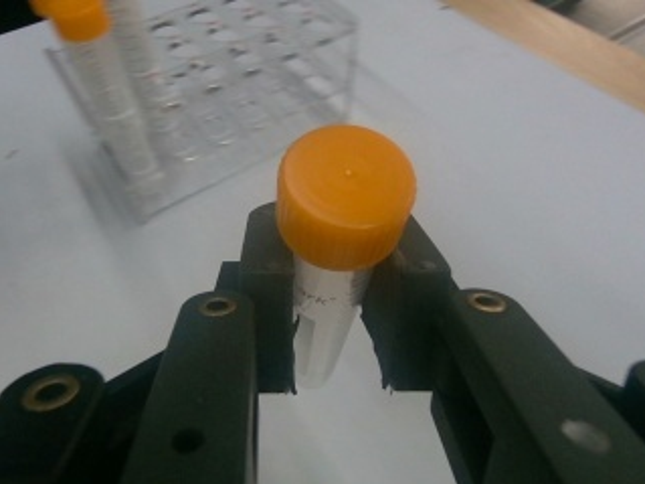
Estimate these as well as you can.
Q1. Between the spot at pixel (437, 454) and the spot at pixel (468, 327), which is at greater depth?
A1. The spot at pixel (437, 454)

Q2. camera to the spot at pixel (298, 442) distance pls
A2. 19.0 cm

Q3. Of the spot at pixel (419, 175) and the spot at pixel (122, 308), which sits deeper in the scene?
A3. The spot at pixel (419, 175)

Q4. I'm trying to figure out if the spot at pixel (51, 179) or the spot at pixel (348, 355) is closer to the camera. Which?
A4. The spot at pixel (348, 355)

